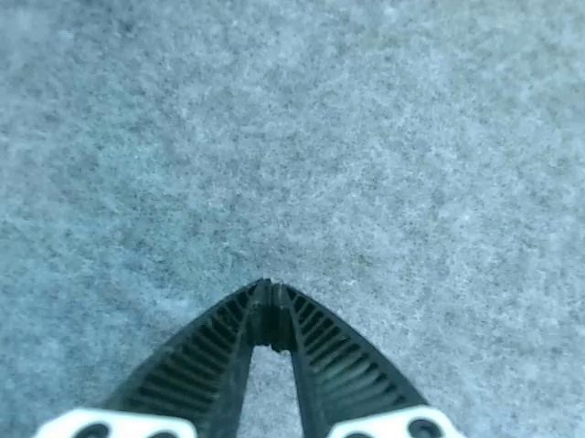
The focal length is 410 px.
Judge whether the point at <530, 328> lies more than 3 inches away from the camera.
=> Yes
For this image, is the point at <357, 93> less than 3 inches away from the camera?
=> No
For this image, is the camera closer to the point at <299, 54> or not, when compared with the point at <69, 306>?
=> No
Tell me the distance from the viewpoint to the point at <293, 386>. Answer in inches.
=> About 5.3 inches
